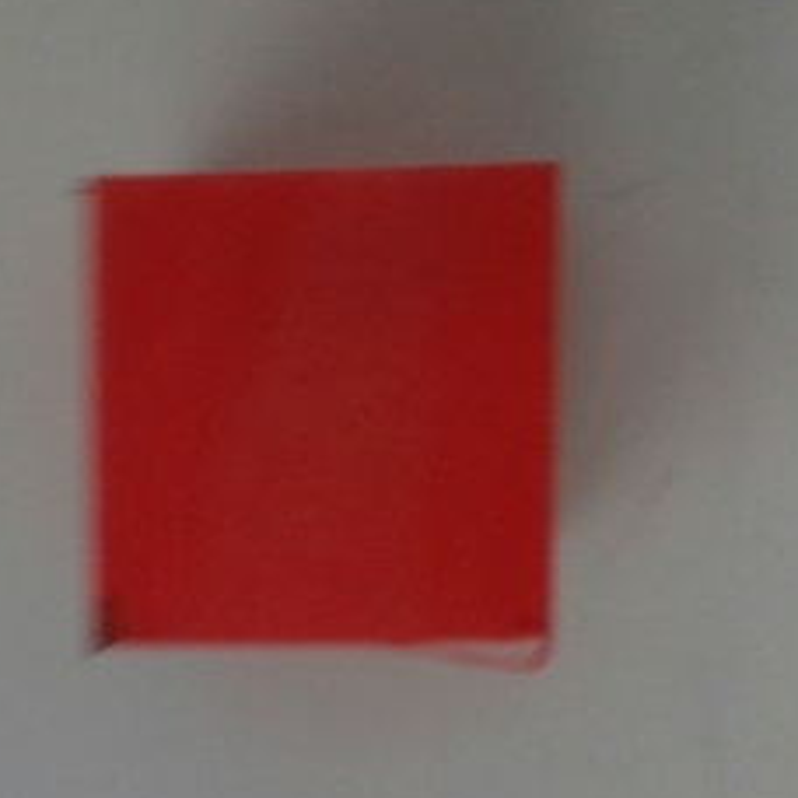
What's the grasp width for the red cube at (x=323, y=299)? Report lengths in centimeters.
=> About 4.8 centimeters.
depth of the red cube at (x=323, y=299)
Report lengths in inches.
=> About 6.6 inches.
